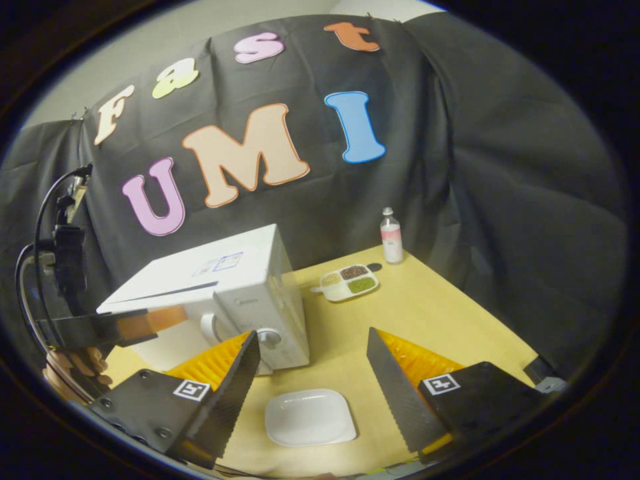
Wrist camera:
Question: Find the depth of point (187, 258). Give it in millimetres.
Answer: The depth is 418 mm.

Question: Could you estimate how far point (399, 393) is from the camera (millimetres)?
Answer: 72 mm, roughly.

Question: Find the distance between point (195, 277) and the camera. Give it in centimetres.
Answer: Roughly 30.9 cm.

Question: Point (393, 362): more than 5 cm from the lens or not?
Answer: Yes

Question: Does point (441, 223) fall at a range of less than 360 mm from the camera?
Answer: No

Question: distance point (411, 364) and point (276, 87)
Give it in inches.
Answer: Straight line: 30.7 in.

